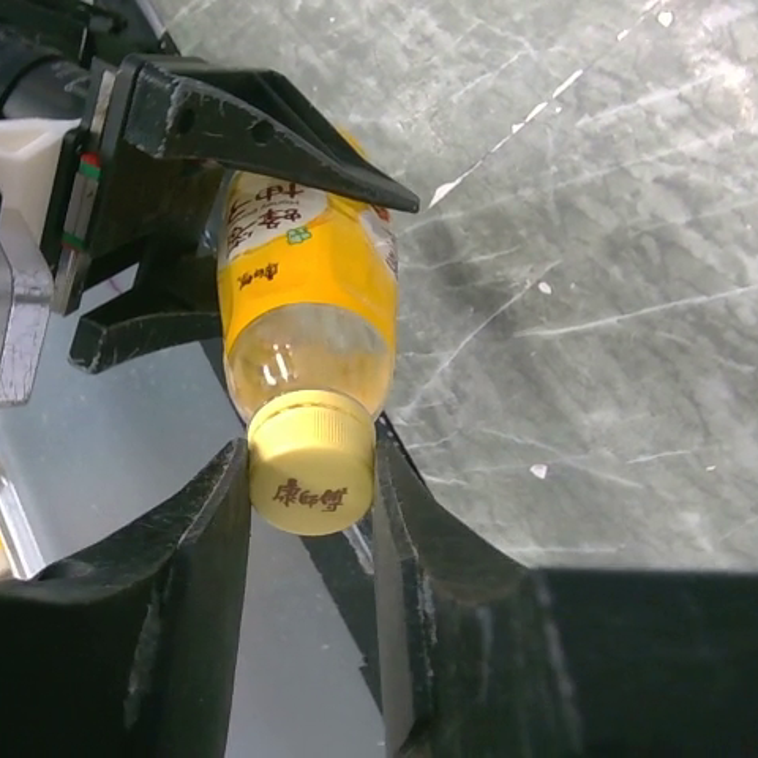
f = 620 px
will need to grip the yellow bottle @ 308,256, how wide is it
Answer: Roughly 4.8 cm.
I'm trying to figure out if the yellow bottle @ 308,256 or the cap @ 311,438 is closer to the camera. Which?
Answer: the cap
